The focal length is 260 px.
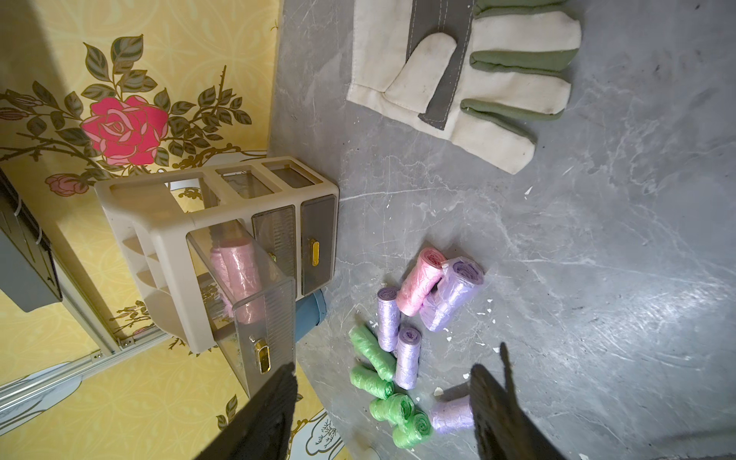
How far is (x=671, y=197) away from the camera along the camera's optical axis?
0.186 m

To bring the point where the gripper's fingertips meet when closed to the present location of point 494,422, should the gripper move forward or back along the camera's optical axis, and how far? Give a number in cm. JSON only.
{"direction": "back", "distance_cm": 2.4}

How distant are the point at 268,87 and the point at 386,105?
347mm

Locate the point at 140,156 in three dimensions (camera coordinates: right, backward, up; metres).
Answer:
(-0.437, -0.479, 0.128)

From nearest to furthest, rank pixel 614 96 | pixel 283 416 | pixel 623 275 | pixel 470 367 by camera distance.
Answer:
pixel 283 416, pixel 614 96, pixel 623 275, pixel 470 367

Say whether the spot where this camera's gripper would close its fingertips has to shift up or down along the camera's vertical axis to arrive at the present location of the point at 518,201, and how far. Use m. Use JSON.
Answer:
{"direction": "up", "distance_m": 0.079}

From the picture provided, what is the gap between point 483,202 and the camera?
28.2 centimetres

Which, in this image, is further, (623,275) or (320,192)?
(320,192)

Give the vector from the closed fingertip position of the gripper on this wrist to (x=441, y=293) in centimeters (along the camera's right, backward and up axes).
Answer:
(7.7, -21.5, -1.9)

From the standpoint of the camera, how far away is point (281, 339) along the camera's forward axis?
31.2 centimetres

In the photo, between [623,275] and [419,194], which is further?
[419,194]

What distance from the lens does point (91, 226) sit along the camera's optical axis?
0.505 meters

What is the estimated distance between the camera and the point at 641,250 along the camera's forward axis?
0.206 meters

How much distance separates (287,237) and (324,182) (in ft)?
0.351

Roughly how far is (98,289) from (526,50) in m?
0.910

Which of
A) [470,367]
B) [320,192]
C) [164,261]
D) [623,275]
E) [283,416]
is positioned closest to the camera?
[283,416]

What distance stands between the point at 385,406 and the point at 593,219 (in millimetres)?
442

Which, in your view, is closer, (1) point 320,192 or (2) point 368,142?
(2) point 368,142

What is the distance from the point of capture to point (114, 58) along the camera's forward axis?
37.7cm

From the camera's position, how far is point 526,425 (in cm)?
6.6

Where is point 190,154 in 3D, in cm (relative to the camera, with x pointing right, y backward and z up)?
(-38.4, -53.4, 14.8)

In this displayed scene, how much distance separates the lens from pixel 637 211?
201 millimetres

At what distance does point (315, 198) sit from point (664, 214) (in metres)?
0.384

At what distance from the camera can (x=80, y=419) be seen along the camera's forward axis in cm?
66.8

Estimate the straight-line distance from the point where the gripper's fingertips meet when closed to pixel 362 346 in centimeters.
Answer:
41.5

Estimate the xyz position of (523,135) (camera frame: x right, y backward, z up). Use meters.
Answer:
(0.132, -0.232, 0.080)

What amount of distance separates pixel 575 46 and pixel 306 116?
15.19 inches
